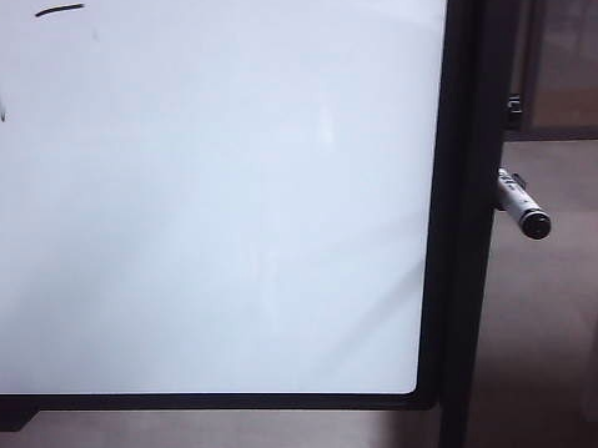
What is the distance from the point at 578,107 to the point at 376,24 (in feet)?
9.933

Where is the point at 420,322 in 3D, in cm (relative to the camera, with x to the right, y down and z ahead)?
(9.0, 7.4, 42.9)

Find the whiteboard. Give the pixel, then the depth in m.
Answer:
(235, 255), 0.400 m

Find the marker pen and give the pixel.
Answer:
(521, 206)

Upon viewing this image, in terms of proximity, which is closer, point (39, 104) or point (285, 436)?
point (39, 104)

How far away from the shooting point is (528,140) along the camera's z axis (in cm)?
303.3

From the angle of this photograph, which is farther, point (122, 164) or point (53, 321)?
point (53, 321)

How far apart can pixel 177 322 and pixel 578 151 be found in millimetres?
2871

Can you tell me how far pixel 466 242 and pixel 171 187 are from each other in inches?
7.85

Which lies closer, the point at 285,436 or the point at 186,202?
the point at 186,202

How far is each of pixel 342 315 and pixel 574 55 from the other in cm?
293.7

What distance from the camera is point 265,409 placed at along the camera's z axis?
46.3 centimetres

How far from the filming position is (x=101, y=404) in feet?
1.509

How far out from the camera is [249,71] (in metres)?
0.347

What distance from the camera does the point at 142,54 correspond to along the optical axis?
0.341 metres

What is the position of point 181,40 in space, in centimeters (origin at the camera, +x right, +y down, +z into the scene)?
(-7.0, -10.9, 33.8)

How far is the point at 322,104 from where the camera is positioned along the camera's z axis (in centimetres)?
35.6

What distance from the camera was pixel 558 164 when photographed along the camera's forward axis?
2.714m

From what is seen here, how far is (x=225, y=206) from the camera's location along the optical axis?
1.261 ft
